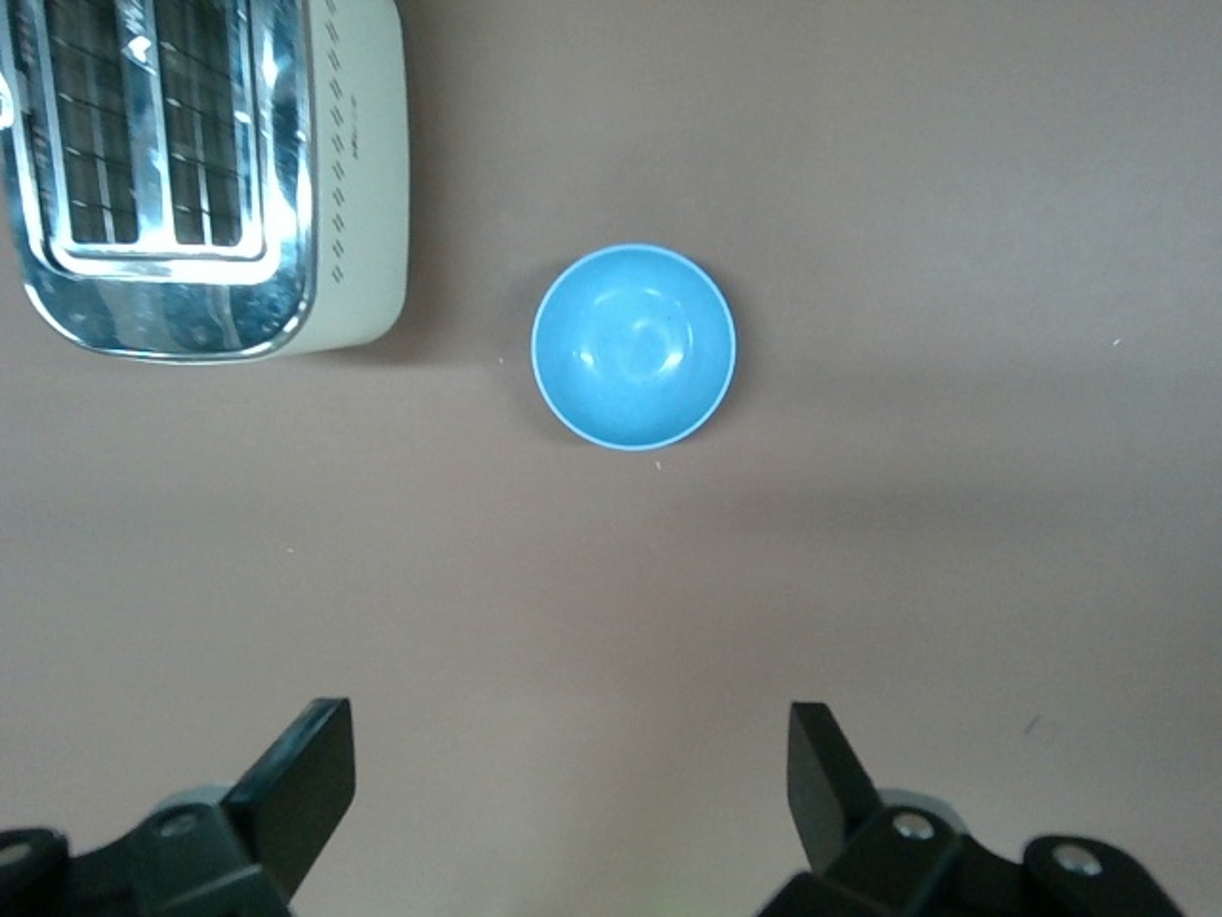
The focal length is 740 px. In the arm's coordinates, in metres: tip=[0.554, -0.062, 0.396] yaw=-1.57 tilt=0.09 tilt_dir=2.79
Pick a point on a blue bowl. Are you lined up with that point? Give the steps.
Blue bowl: at (634, 344)
Going straight down, the gripper lands at: (620, 457)
Error right in the image ≈ 0.013 m
Error up in the image ≈ 0.084 m
Image right, in the arm's axes = (cos(yaw), sin(yaw)) = (cos(-1.57), sin(-1.57)) = (0.001, -1.000)
Image up, in the arm's axes = (-sin(yaw), cos(yaw)) = (1.000, 0.001)
Move = error right × image right + error up × image up = 0.013 × (0.001, -1.000) + 0.084 × (1.000, 0.001) = (0.084, -0.013) m
New position = tip + move = (0.554, -0.062) + (0.084, -0.013) = (0.638, -0.075) m
Distance to move = √(0.084² + (-0.013)²) = 0.085 m
Lined up (within 0.02 m)? 0.085 ≥ 0.02, so no
